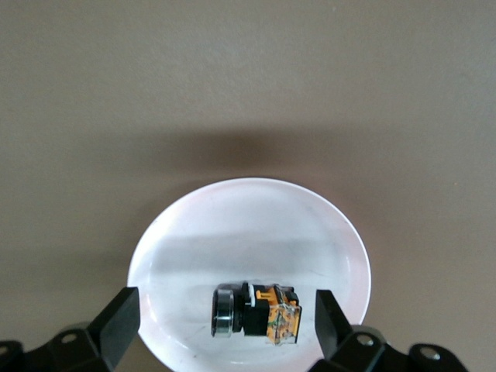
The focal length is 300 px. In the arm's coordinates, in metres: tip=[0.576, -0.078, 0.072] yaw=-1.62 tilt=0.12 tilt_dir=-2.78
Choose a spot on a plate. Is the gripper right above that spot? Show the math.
Plate: pixel (256, 230)
Going straight down, the gripper lands at: (230, 243)
Offset right in the picture ≈ 0.019 m
Offset up in the picture ≈ 0.011 m
Picture right, in the arm's axes = (cos(yaw), sin(yaw)) = (cos(-1.62), sin(-1.62)) = (-0.049, -0.999)
Picture up, in the arm's axes = (-sin(yaw), cos(yaw)) = (0.999, -0.049)
Move = offset right × picture right + offset up × picture up = 0.019 × (-0.049, -0.999) + 0.011 × (0.999, -0.049) = (0.010, -0.020) m
Goal = tip + move = (0.576, -0.078) + (0.010, -0.020) = (0.586, -0.098) m
Length of the move = √(0.010² + (-0.020)²) = 0.022 m
Lined up (within 0.02 m)? 0.022 ≥ 0.02, so no
